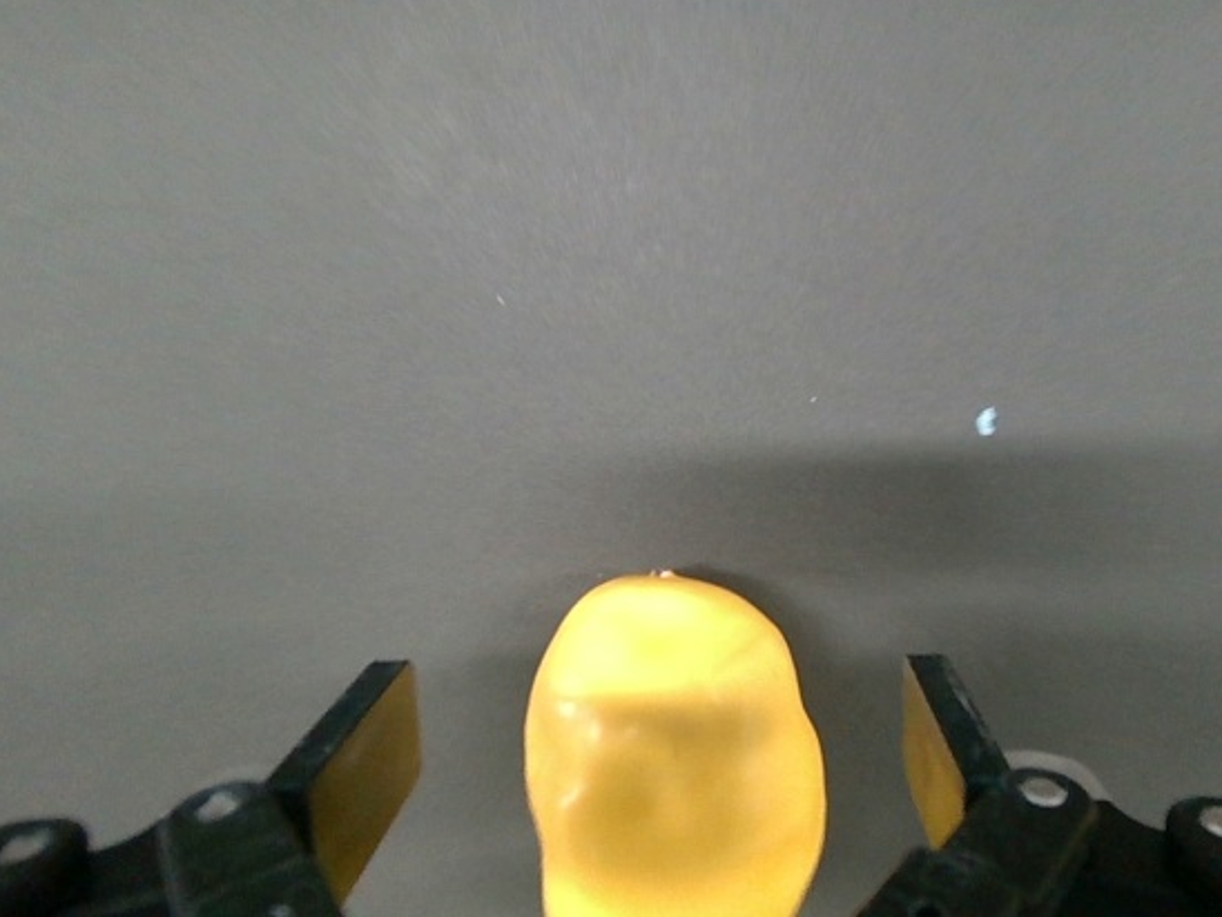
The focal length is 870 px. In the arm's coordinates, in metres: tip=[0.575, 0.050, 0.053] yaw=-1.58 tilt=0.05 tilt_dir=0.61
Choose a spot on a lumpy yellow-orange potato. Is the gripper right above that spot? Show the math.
Lumpy yellow-orange potato: pixel (674, 750)
Going straight down, the gripper lands at: (668, 700)
Error right in the picture ≈ 0.001 m
Error up in the picture ≈ -0.010 m
Picture right, in the arm's axes = (cos(yaw), sin(yaw)) = (cos(-1.58), sin(-1.58)) = (-0.009, -1.000)
Picture up, in the arm's axes = (-sin(yaw), cos(yaw)) = (1.000, -0.009)
Move = error right × picture right + error up × picture up = 0.001 × (-0.009, -1.000) + (-0.010) × (1.000, -0.009) = (-0.010, -0.001) m
Target = tip + move = (0.575, 0.050) + (-0.010, -0.001) = (0.565, 0.049) m
Length of the move = √((-0.010)² + (-0.001)²) = 0.010 m
Lined up (within 0.02 m)? 0.010 < 0.02, so yes
